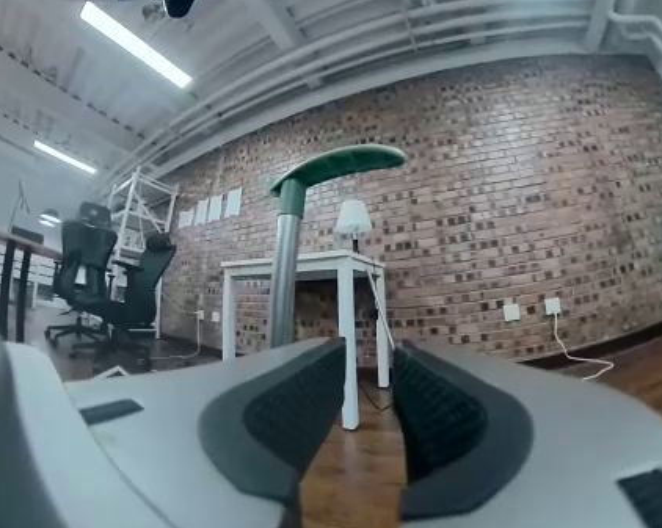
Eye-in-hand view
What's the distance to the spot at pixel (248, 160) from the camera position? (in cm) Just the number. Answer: 229.5
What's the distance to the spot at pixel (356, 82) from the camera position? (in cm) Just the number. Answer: 179.7
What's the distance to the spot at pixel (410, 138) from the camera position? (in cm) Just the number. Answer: 152.3
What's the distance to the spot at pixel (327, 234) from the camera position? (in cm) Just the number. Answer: 174.6
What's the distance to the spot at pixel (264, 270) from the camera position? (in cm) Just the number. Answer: 120.1
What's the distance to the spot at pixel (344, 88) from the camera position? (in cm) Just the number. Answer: 185.0
